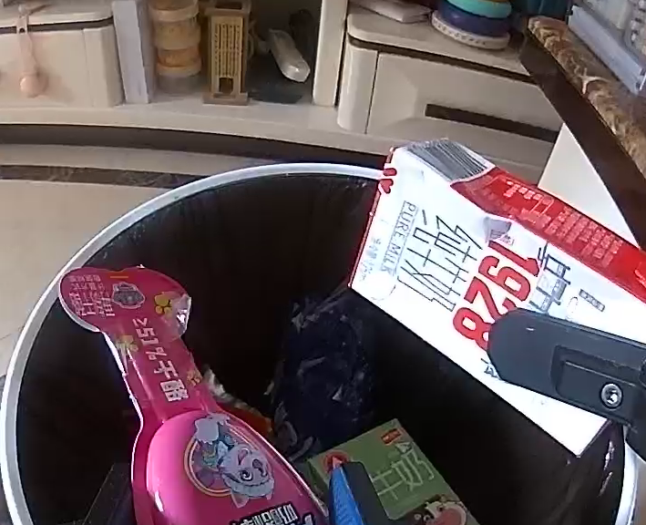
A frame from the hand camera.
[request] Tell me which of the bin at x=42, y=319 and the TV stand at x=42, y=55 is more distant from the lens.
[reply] I'd go with the TV stand.
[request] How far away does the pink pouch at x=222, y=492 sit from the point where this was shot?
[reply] Its depth is about 10.2 cm.
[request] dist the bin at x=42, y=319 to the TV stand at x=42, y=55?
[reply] 93.9 cm or so.
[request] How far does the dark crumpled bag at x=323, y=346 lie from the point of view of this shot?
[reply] Depth: 25.0 cm.
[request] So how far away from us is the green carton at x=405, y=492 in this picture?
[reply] Roughly 21.7 cm from the viewpoint.
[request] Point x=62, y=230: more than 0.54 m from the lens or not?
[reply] yes
